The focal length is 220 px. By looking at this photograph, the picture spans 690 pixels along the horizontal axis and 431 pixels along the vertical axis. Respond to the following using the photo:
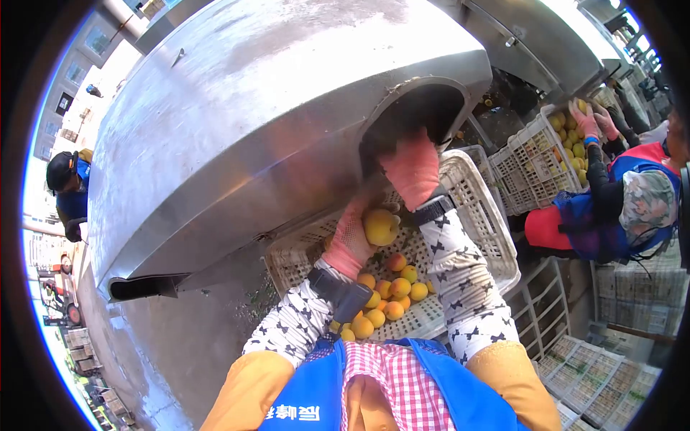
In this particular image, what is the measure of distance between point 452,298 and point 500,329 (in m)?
0.089

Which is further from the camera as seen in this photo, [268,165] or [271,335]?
[271,335]

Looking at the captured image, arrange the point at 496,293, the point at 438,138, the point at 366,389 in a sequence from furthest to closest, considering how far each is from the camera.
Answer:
1. the point at 438,138
2. the point at 496,293
3. the point at 366,389

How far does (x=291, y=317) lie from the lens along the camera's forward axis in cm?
29.9

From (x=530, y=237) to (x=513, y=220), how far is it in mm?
561

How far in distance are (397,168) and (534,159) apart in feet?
2.416

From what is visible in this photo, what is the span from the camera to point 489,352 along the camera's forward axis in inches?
7.65

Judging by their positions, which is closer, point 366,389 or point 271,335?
point 366,389

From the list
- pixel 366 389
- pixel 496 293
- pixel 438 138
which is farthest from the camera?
pixel 438 138

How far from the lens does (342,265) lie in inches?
13.04

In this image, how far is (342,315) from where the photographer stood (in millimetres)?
314

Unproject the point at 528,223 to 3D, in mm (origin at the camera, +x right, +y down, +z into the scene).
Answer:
(695, 19, 720)

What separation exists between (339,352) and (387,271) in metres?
0.474

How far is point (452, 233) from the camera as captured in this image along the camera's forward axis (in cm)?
29.5

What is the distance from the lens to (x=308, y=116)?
19.4 cm

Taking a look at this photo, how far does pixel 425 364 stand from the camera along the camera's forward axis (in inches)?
7.57

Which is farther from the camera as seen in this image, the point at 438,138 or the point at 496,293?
the point at 438,138

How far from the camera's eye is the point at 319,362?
9.19 inches

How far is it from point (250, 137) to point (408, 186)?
0.213 metres

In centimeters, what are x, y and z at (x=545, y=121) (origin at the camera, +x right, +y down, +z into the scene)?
(62.9, -33.3, 49.2)

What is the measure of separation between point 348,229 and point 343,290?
0.094 metres

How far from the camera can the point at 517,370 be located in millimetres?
151

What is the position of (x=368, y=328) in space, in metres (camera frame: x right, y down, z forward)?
(0.021, 0.302, 0.556)
